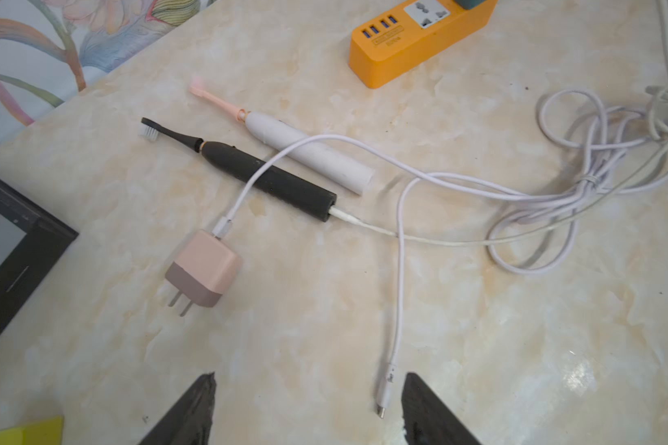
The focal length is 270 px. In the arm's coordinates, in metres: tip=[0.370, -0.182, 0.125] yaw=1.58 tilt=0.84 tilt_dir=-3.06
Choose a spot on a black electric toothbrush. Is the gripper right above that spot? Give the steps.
Black electric toothbrush: pixel (269, 184)
Going straight down, the gripper lands at: (322, 367)
Error right in the image ≈ -0.042 m
Error up in the image ≈ 0.135 m
Image right, in the arm's axes = (cos(yaw), sin(yaw)) = (cos(1.58), sin(1.58)) = (-0.009, 1.000)
Image up, in the arm's axes = (-sin(yaw), cos(yaw)) = (-1.000, -0.009)
Move = error right * image right + error up * image up = -0.042 * (-0.009, 1.000) + 0.135 * (-1.000, -0.009) = (-0.135, -0.043) m
Target = tip + move = (0.370, -0.182) + (-0.135, -0.043) = (0.235, -0.225) m
Length of the move = sqrt((-0.135)^2 + (-0.043)^2) = 0.142 m
Lined up (within 0.02 m)? 0.142 >= 0.02, so no
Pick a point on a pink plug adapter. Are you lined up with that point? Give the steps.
Pink plug adapter: pixel (204, 268)
Going straight down, the gripper lands at: (322, 367)
Error right in the image ≈ -0.088 m
Error up in the image ≈ 0.067 m
Image right, in the arm's axes = (cos(yaw), sin(yaw)) = (cos(1.58), sin(1.58)) = (-0.009, 1.000)
Image up, in the arm's axes = (-sin(yaw), cos(yaw)) = (-1.000, -0.009)
Move = error right * image right + error up * image up = -0.088 * (-0.009, 1.000) + 0.067 * (-1.000, -0.009) = (-0.066, -0.089) m
Target = tip + move = (0.370, -0.182) + (-0.066, -0.089) = (0.304, -0.271) m
Length of the move = sqrt((-0.066)^2 + (-0.089)^2) = 0.111 m
Lined up (within 0.02 m)? 0.111 >= 0.02, so no
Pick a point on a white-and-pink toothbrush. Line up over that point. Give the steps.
White-and-pink toothbrush: pixel (307, 152)
Going straight down, the gripper lands at: (322, 367)
Error right in the image ≈ -0.009 m
Error up in the image ≈ 0.166 m
Image right, in the arm's axes = (cos(yaw), sin(yaw)) = (cos(1.58), sin(1.58)) = (-0.009, 1.000)
Image up, in the arm's axes = (-sin(yaw), cos(yaw)) = (-1.000, -0.009)
Move = error right * image right + error up * image up = -0.009 * (-0.009, 1.000) + 0.166 * (-1.000, -0.009) = (-0.166, -0.010) m
Target = tip + move = (0.370, -0.182) + (-0.166, -0.010) = (0.204, -0.192) m
Length of the move = sqrt((-0.166)^2 + (-0.010)^2) = 0.166 m
Lined up already (within 0.02 m)? 0.166 >= 0.02, so no
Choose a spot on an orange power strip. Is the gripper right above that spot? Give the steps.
Orange power strip: pixel (409, 44)
Going straight down, the gripper lands at: (322, 367)
Error right in the image ≈ 0.088 m
Error up in the image ≈ 0.265 m
Image right, in the arm's axes = (cos(yaw), sin(yaw)) = (cos(1.58), sin(1.58)) = (-0.009, 1.000)
Image up, in the arm's axes = (-sin(yaw), cos(yaw)) = (-1.000, -0.009)
Move = error right * image right + error up * image up = 0.088 * (-0.009, 1.000) + 0.265 * (-1.000, -0.009) = (-0.266, 0.086) m
Target = tip + move = (0.370, -0.182) + (-0.266, 0.086) = (0.104, -0.096) m
Length of the move = sqrt((-0.266)^2 + 0.086^2) = 0.280 m
Lined up (within 0.02 m)? 0.280 >= 0.02, so no
